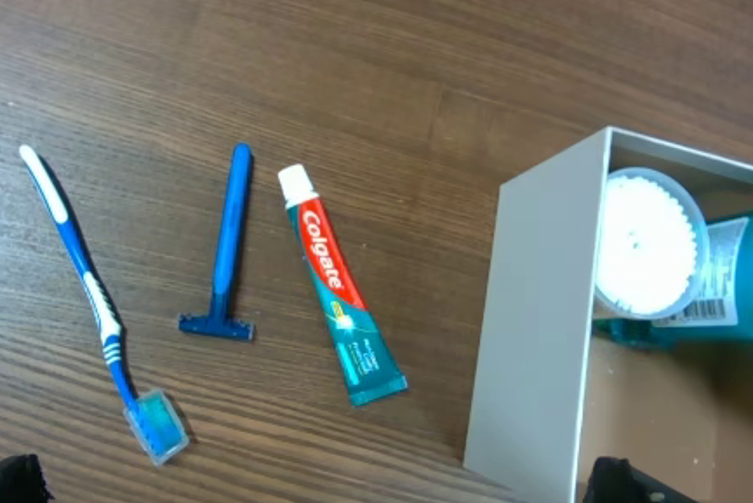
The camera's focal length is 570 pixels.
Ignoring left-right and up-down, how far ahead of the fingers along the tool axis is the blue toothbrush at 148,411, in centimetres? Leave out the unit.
17.2
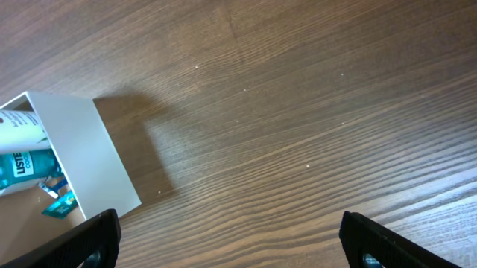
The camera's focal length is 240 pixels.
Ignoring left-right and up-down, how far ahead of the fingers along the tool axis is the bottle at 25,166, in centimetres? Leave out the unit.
18.8
